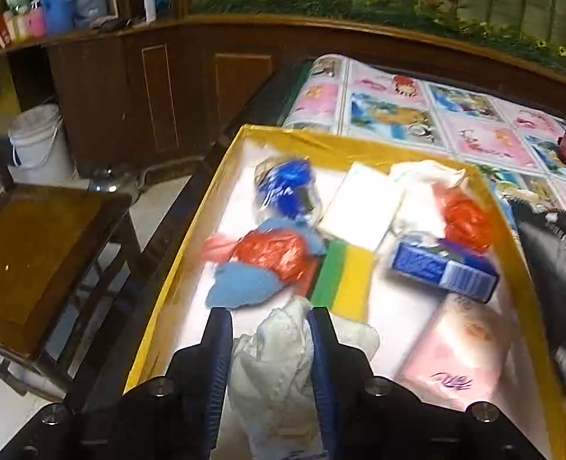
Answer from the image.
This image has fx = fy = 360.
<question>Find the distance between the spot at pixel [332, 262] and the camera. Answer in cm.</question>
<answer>22.6 centimeters.</answer>
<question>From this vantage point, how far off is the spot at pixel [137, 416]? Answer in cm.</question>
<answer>6.5 centimeters.</answer>
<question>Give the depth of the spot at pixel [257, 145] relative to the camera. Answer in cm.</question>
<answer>31.7 centimeters.</answer>
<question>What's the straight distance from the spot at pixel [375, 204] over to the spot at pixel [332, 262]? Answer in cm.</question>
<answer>6.0 centimeters.</answer>
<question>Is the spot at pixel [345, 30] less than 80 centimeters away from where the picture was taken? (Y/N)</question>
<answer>N.</answer>
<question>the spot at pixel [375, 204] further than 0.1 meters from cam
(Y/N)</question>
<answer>Y.</answer>
